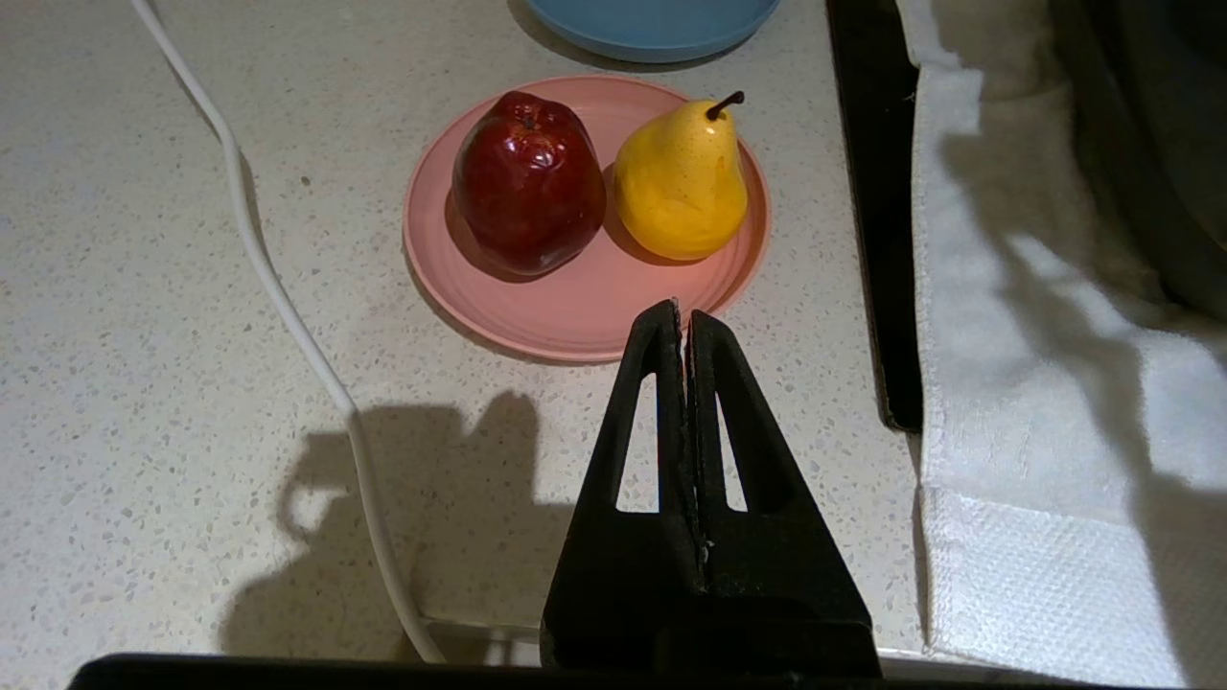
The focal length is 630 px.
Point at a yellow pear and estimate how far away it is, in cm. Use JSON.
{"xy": [681, 181], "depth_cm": 29.3}
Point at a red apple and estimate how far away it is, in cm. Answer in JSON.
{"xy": [526, 181], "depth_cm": 27.5}
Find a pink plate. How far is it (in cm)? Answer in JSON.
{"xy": [575, 315], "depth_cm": 32.6}
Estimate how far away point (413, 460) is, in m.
0.290
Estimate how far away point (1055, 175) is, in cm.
38.0
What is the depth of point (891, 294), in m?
0.344
